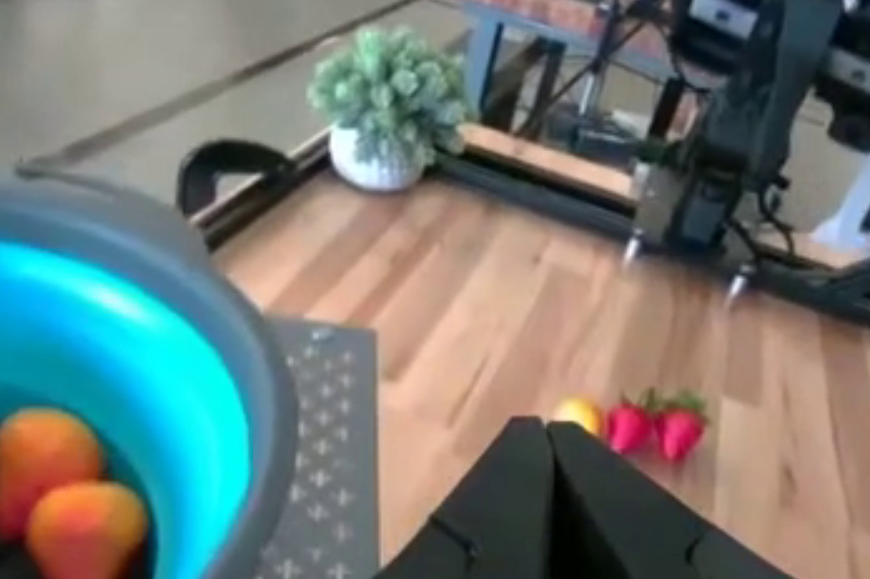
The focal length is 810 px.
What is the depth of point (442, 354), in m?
0.599
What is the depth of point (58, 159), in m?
2.436
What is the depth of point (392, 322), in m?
0.619
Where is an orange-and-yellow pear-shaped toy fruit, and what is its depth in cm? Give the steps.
Location: (89, 522)
Edge pixels: (34, 512), (124, 567)
Size in the image = sqrt((124 - 34)^2 + (567 - 512)^2) = 105 px
True size ≈ 2.8 cm
Depth = focal length * true size / size in the image = 810 * 2.8 / 105 = 21.6 cm
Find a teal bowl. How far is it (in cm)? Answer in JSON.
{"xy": [31, 294], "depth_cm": 24.7}
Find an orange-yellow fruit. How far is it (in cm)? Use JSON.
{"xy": [48, 449], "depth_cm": 23.2}
